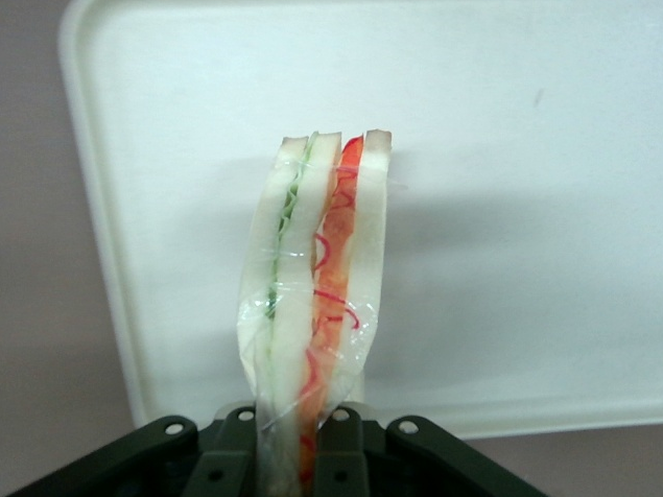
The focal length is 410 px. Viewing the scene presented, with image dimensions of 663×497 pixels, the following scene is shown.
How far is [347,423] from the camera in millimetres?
113

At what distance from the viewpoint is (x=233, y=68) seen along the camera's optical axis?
0.212 m

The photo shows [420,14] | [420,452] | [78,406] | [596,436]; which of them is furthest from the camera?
[596,436]

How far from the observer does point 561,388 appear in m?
0.269

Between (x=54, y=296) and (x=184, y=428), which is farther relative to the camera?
(x=54, y=296)

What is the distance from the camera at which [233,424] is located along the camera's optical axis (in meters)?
0.113

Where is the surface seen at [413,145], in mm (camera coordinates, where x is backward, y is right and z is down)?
(-226, 46, -57)

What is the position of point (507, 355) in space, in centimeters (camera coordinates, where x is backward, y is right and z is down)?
(-26.1, 11.5, 7.0)

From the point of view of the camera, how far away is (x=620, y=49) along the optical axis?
0.218m

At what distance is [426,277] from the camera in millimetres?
245

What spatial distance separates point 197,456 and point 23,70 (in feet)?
0.722

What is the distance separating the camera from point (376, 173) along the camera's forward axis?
0.147 meters

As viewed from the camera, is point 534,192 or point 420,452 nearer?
point 420,452

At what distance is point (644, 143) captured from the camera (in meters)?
0.231

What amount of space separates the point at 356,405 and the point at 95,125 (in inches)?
7.83

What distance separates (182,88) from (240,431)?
0.178 metres

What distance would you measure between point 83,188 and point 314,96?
0.139 meters

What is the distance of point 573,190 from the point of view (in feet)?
0.776

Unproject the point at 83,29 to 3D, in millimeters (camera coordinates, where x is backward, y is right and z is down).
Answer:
(-206, -125, -110)

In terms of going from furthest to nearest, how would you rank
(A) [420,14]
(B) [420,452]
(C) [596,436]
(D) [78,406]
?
(C) [596,436] → (D) [78,406] → (A) [420,14] → (B) [420,452]

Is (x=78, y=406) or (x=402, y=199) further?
(x=78, y=406)

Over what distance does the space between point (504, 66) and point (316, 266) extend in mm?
168
